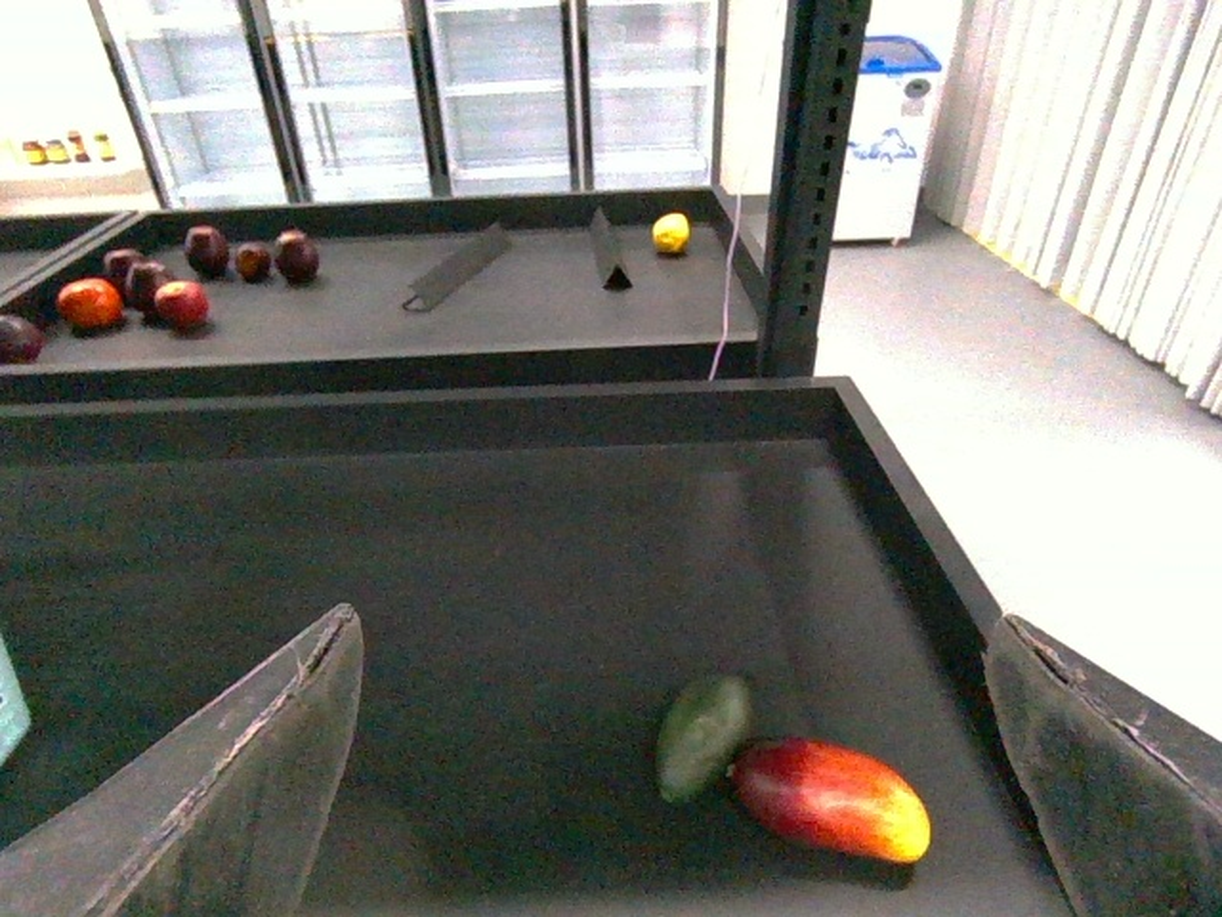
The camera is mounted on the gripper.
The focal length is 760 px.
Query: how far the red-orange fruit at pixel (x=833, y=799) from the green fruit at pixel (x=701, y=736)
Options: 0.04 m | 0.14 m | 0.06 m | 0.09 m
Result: 0.09 m
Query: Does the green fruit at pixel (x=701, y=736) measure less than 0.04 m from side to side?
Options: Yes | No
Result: No
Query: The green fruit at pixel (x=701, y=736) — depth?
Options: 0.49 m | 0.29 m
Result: 0.49 m
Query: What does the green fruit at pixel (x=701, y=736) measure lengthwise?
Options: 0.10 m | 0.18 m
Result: 0.10 m
